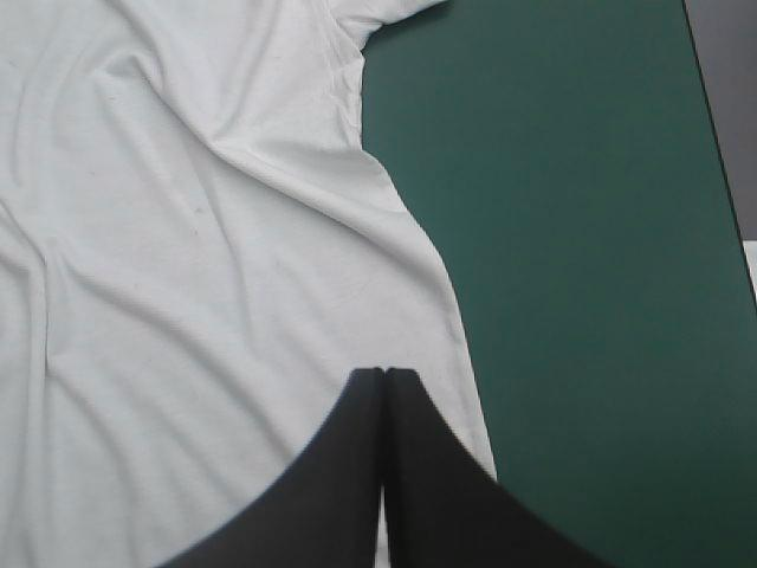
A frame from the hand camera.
Q1. Estimate depth: the T-shirt at pixel (179, 297). I need it in m. Return JSON.
A1. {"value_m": 0.358}

Q2. How far apart sideways are the gripper tips and the T-shirt at pixel (179, 297), and in what direction (m)? Return JSON. Use signs: + is right.
A2. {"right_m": -0.123}

